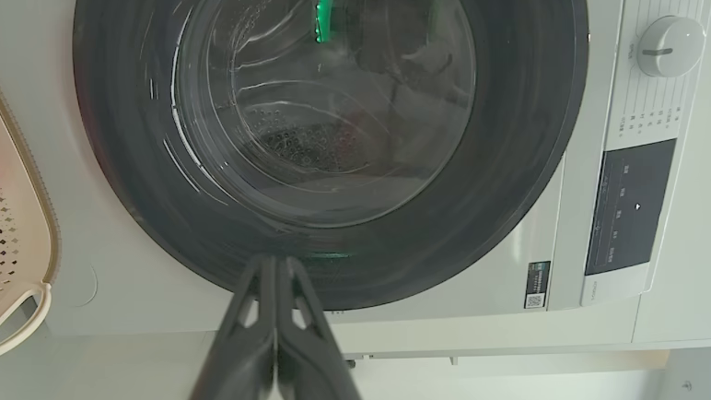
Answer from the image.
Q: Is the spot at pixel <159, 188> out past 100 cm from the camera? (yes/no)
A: no
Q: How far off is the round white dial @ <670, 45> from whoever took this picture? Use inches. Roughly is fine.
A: 16 in
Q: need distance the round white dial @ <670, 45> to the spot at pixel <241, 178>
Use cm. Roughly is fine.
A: 41 cm
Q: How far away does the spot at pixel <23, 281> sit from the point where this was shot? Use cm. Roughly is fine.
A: 43 cm
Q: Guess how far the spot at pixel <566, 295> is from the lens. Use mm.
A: 537 mm
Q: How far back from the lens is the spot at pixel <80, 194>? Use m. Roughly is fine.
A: 0.47 m
